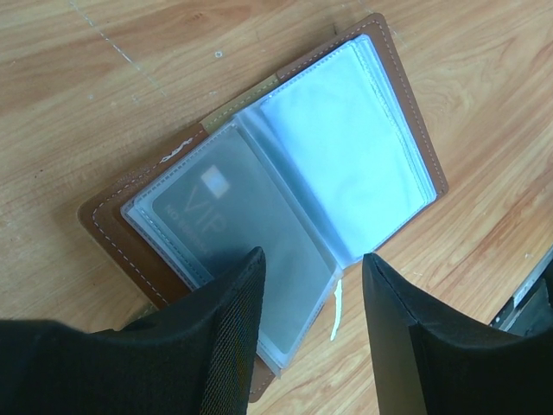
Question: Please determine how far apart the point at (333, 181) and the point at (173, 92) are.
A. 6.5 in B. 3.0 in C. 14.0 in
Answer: B

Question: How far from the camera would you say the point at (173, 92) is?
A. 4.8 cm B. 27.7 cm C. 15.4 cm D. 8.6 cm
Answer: C

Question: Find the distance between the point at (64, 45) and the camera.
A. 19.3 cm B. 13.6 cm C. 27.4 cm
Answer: B

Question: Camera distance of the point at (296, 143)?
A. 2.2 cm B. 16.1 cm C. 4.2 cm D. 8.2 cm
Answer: B

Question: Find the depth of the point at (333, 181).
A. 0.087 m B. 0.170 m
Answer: B

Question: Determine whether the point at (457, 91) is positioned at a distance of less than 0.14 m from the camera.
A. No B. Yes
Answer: A

